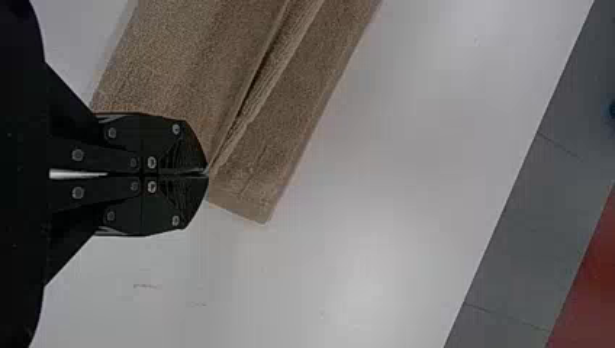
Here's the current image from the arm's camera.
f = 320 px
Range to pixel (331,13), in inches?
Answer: about 10.8 inches
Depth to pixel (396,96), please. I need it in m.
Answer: about 0.304 metres
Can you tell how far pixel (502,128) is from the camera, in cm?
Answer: about 34.0 centimetres
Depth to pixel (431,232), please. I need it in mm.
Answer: about 331 millimetres
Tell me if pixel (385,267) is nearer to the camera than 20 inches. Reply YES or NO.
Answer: YES
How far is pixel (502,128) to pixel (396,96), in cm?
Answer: about 13.3 centimetres
